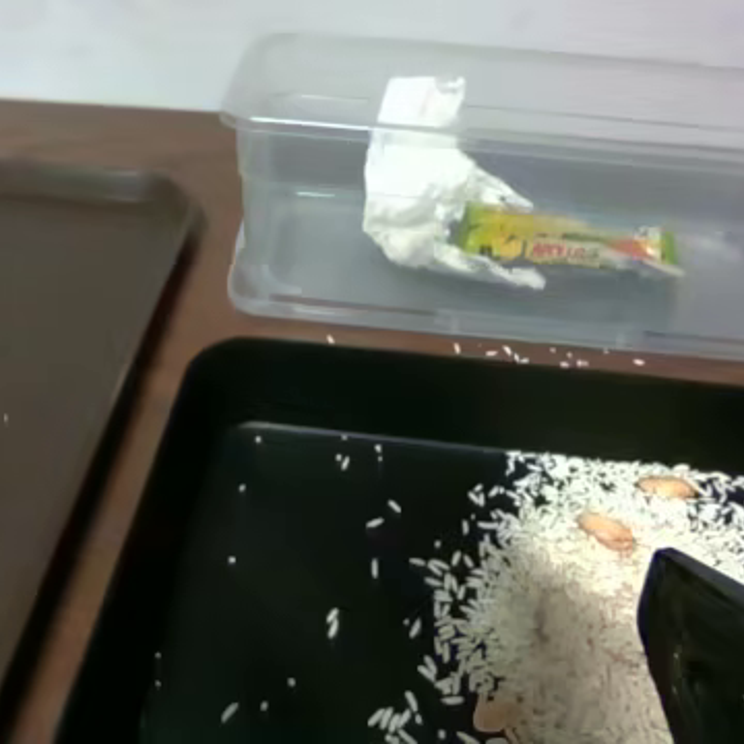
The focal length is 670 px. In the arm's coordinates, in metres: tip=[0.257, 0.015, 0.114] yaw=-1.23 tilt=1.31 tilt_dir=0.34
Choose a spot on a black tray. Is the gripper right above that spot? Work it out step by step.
Black tray: pixel (226, 618)
Where the gripper would land: below the image
Error right in the image ~ -0.021 m
Error up in the image ~ 0.068 m
Image right, in the arm's axes = (cos(yaw), sin(yaw)) = (cos(-1.23), sin(-1.23)) = (0.334, -0.942)
Image up, in the arm's axes = (-sin(yaw), cos(yaw)) = (0.942, 0.334)
Move = error right * image right + error up * image up = -0.021 * (0.334, -0.942) + 0.068 * (0.942, 0.334) = (0.057, 0.042) m
Goal = tip + move = (0.257, 0.015) + (0.057, 0.042) = (0.314, 0.057) m
Length of the move = sqrt(0.057**2 + 0.042**2) = 0.071 m
Lined up (within 0.02 m)? 0.071 >= 0.02, so no
